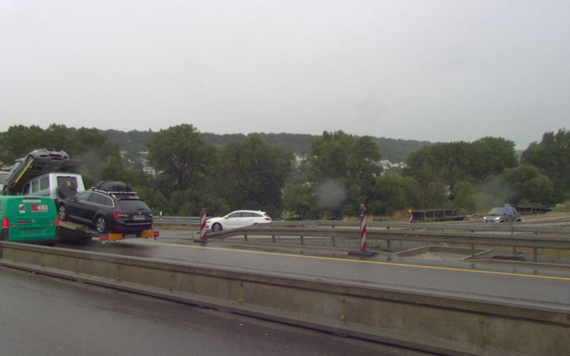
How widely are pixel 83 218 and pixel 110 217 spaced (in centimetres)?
140

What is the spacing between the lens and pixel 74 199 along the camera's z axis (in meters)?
18.2

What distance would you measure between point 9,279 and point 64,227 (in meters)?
3.83

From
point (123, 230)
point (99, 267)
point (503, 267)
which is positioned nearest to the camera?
point (99, 267)

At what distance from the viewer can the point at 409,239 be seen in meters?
14.1

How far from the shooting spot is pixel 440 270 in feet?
35.3

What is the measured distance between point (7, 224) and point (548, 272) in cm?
1439

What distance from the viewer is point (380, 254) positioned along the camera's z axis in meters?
13.8

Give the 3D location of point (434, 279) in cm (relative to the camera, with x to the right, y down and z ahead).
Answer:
(299, 199, 952)

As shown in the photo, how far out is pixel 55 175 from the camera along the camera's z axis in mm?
19948

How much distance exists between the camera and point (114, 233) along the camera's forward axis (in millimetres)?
15074

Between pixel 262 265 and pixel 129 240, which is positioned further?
pixel 129 240

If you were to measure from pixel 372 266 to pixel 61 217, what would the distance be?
31.7ft

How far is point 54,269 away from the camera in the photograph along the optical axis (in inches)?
364

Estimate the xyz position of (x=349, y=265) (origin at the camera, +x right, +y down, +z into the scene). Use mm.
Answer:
(1595, 2146, 11665)

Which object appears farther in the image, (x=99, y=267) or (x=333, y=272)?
(x=333, y=272)

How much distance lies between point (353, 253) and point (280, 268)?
144 inches

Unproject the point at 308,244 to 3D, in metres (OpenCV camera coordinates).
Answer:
(0.86, 2.49, 17.74)

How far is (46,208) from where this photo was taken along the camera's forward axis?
13644 millimetres

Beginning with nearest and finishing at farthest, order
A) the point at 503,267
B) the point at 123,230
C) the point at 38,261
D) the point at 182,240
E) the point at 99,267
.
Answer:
1. the point at 99,267
2. the point at 38,261
3. the point at 503,267
4. the point at 123,230
5. the point at 182,240

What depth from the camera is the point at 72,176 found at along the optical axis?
18.6 meters

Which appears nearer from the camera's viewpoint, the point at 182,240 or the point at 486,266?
the point at 486,266

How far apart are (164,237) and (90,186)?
16.7 feet
